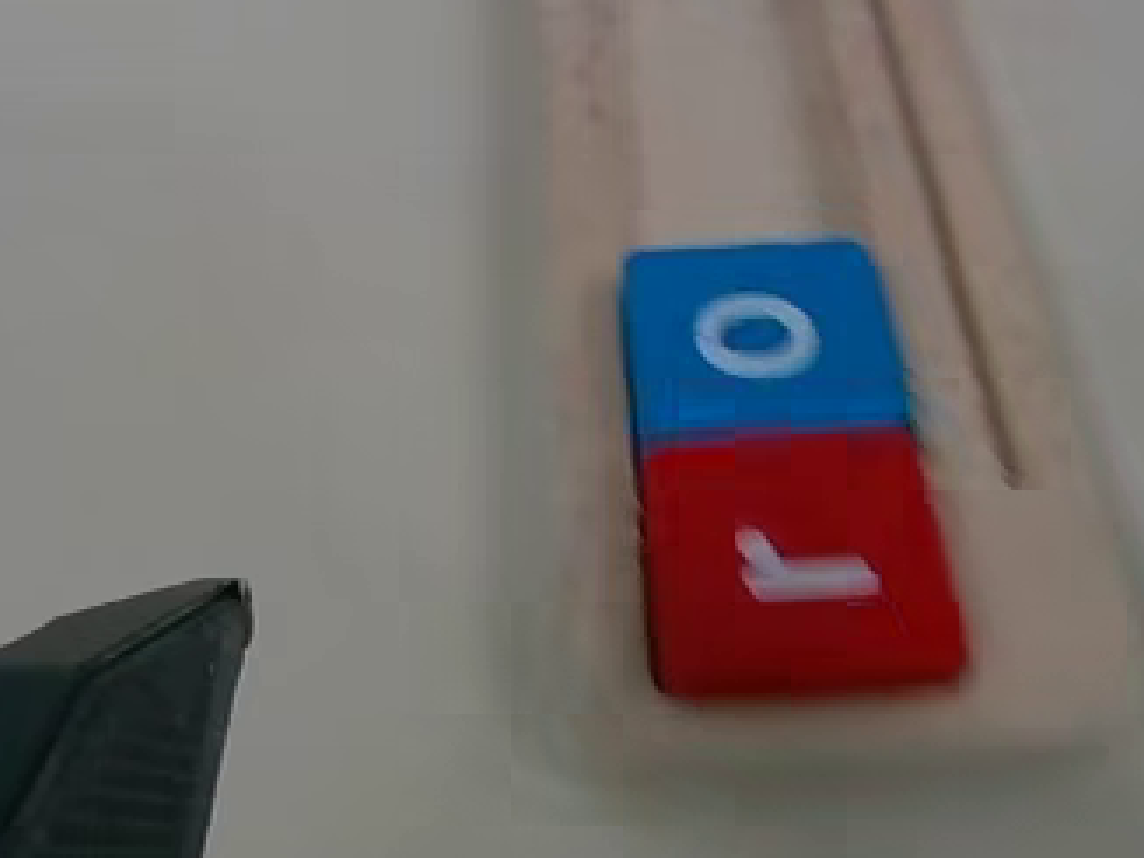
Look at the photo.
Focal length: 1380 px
How far should the jaws open to grab the blue tile (cm)? Answer in JSON.
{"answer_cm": 3.0}
Say which is nearer to the lens: the wooden tray or the blue tile. Answer in JSON.
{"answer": "blue tile"}
